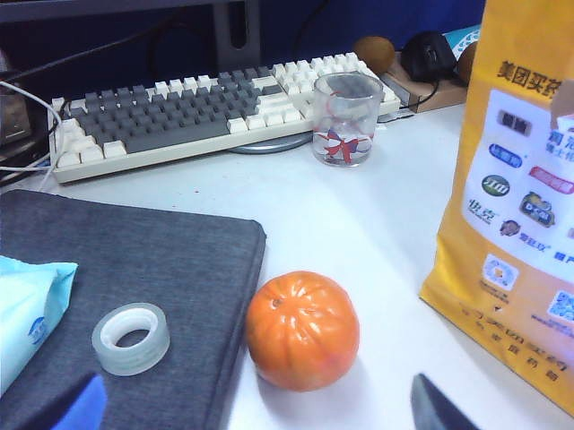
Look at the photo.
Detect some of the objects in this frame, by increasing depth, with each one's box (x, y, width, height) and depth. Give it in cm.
- orange pumpkin: [246, 271, 114, 120]; 24.6 cm
- yellow paper bag: [420, 0, 154, 415]; 24.6 cm
- roll of clear tape: [91, 303, 79, 73]; 26.2 cm
- light blue packet: [0, 255, 77, 142]; 27.1 cm
- dark gray mat: [0, 191, 265, 239]; 33.6 cm
- clear drinking glass: [312, 73, 71, 94]; 44.9 cm
- computer keyboard: [50, 53, 328, 130]; 47.5 cm
- black computer mouse: [401, 31, 56, 51]; 61.6 cm
- brown cardboard box: [381, 52, 85, 61]; 61.8 cm
- light blue packet: [444, 24, 37, 36]; 66.4 cm

